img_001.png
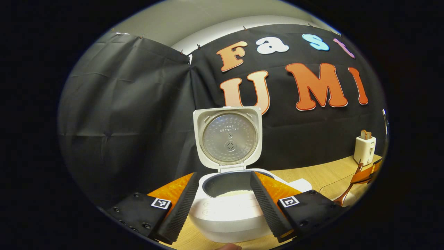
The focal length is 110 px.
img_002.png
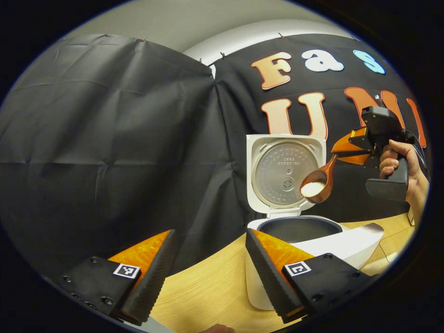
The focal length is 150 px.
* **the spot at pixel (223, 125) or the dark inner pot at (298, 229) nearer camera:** The dark inner pot at (298, 229)
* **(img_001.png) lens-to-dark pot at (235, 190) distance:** 34 cm
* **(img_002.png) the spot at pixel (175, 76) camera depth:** 72 cm
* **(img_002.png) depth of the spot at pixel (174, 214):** 62 cm
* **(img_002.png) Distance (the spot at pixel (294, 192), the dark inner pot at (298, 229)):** 12 cm
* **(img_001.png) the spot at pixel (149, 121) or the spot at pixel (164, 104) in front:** The spot at pixel (149, 121)
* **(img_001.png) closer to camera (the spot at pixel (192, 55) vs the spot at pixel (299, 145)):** The spot at pixel (299, 145)
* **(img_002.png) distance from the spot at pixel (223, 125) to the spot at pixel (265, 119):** 28 cm
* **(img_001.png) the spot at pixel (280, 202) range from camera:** 6 cm
